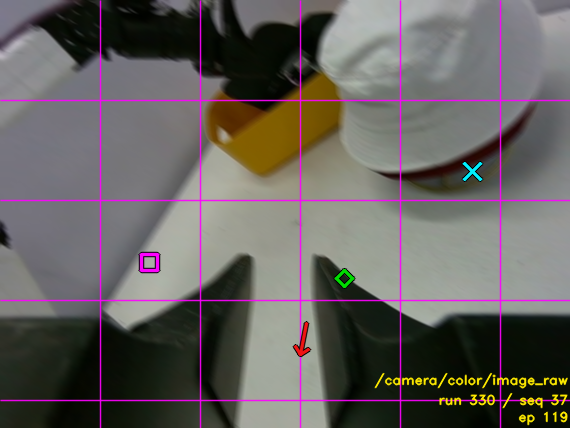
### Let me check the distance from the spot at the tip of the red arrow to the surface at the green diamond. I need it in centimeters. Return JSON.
{"answer_cm": 36.1}

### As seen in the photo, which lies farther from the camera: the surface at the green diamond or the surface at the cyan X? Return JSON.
{"answer": "surface at the cyan X"}

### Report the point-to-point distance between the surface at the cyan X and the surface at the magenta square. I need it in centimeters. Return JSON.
{"answer_cm": 63.7}

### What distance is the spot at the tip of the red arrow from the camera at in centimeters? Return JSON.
{"answer_cm": 43.7}

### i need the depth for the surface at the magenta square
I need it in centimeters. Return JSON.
{"answer_cm": 75.7}

